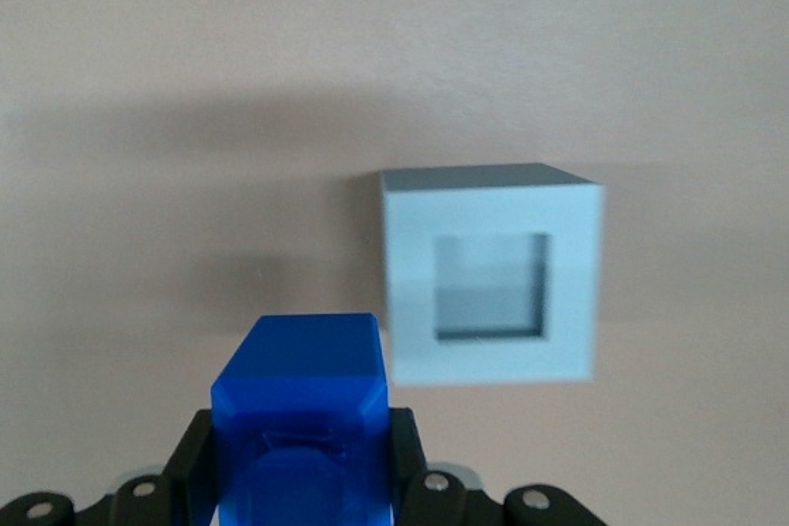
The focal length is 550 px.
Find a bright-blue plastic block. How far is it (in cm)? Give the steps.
Pixel: (300, 409)
Edges: (215, 433), (387, 428)
Apparent span = √((387 − 215)² + (433 − 428)²) = 172 px
True span ≈ 4.3 cm
Depth = focal length × true span ÷ apparent span = 550 × 4.3 ÷ 172 = 13.8 cm
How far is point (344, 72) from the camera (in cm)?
29.7
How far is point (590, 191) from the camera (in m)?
0.227
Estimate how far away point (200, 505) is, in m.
0.123
